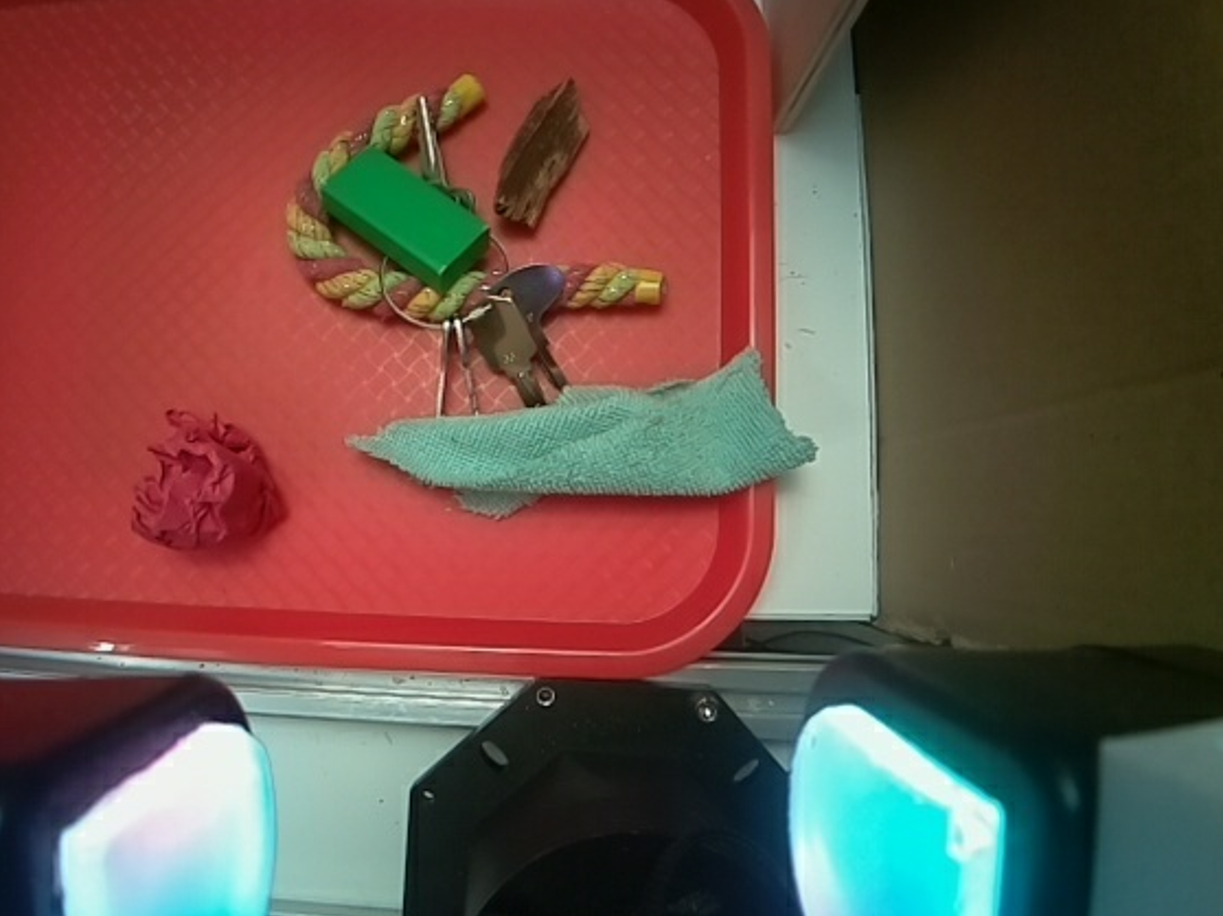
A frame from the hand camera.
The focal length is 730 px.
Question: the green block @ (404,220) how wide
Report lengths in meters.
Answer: 0.034 m.

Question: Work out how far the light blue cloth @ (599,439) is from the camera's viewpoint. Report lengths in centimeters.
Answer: 26.5 cm.

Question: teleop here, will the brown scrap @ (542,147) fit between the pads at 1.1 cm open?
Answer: No.

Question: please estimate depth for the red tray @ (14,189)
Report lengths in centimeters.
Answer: 30.1 cm.

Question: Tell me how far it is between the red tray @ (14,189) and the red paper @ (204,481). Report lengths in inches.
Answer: 6.8 in.

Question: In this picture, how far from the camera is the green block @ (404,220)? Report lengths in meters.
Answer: 0.271 m.

